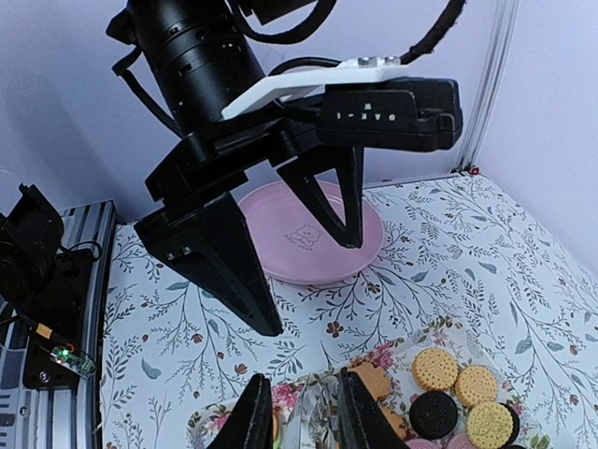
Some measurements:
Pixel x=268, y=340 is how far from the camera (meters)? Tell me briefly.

Relative to the camera, pixel x=268, y=340 sits at a depth of 0.305 meters.

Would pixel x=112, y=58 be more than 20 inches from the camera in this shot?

no

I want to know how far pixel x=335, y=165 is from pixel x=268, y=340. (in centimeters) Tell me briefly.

The vector from pixel x=335, y=165 to pixel x=268, y=340 has a length of 19.6 centimeters.

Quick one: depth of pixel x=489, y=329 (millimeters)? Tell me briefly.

Seen from the camera, pixel x=489, y=329 lies at a depth of 316 millimeters.

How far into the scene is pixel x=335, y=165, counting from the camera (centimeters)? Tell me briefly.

Along the camera's viewing axis, pixel x=335, y=165 is 19.5 centimeters out.

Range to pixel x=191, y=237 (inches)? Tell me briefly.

From the lens, pixel x=191, y=237 is about 5.0 inches away.

